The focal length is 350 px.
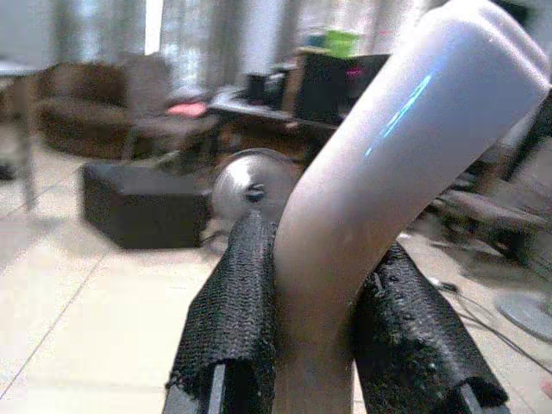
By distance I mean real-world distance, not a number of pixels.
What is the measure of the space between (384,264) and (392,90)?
1.30 inches

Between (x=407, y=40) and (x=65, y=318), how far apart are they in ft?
4.06

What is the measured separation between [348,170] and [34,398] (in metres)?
1.09

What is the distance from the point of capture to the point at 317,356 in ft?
0.24

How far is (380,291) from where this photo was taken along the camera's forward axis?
0.213 feet

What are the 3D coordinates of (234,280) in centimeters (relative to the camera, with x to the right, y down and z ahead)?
(-0.7, 1.4, 6.3)

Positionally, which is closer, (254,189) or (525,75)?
(525,75)

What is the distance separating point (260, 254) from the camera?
2.77 inches

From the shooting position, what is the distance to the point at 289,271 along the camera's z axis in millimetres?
69

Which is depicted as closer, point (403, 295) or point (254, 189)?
point (403, 295)

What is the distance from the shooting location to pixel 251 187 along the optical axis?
4.826 ft

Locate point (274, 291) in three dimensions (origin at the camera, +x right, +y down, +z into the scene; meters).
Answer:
(0.000, 0.018, 0.071)

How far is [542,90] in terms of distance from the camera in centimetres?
6.3

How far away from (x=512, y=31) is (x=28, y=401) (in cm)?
112.1

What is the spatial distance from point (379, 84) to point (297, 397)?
7.0 cm

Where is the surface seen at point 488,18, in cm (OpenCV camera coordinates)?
(3.7, -3.2, 6.1)

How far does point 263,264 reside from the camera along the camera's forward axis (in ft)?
0.22

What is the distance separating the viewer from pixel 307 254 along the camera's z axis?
0.220 ft

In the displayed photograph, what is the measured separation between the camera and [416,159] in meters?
0.06

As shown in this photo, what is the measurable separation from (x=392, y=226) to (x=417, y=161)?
0.041 ft
